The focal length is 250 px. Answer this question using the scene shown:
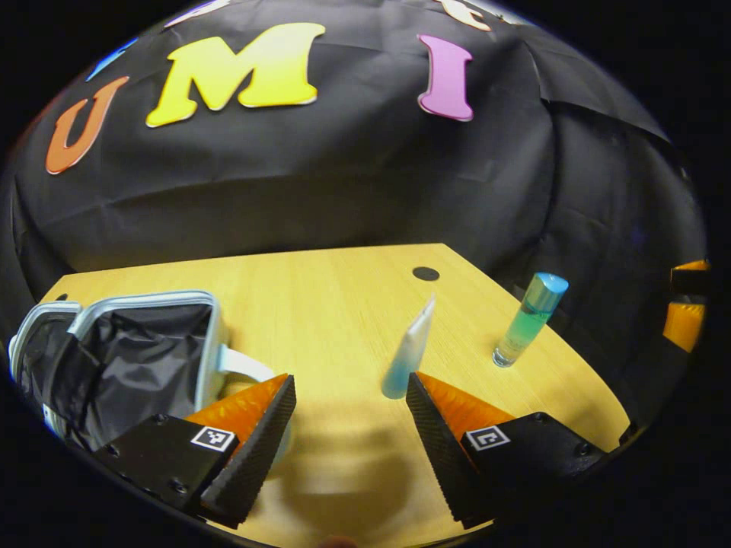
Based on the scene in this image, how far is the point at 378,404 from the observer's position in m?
0.209

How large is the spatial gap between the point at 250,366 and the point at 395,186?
0.441 metres

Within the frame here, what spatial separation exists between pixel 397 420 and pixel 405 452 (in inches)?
1.59

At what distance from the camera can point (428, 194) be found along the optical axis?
491mm

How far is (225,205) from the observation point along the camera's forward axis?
383mm

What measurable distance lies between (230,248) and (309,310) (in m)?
0.253

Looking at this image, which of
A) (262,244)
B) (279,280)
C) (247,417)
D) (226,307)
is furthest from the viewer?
(262,244)

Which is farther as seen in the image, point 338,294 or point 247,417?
point 338,294

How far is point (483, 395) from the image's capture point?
217 mm

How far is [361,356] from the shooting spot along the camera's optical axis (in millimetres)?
267

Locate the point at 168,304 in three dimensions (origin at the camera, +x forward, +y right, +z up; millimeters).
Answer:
(217, -236, -41)

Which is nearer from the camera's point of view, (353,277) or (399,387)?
(399,387)

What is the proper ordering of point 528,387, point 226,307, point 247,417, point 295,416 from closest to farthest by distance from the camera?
point 247,417 < point 295,416 < point 528,387 < point 226,307

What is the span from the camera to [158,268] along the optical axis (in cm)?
37.8

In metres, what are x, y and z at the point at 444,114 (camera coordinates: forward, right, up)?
(0.389, 0.172, 0.386)

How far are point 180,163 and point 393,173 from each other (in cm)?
42.4

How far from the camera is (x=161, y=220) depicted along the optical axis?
346 millimetres

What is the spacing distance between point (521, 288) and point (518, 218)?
9.81 inches

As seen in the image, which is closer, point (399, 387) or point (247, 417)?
point (247, 417)

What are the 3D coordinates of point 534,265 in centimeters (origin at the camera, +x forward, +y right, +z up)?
(60.5, 51.2, 3.2)

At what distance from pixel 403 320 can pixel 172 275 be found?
43.8 centimetres

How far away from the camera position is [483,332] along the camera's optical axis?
312mm

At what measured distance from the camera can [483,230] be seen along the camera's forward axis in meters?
0.566
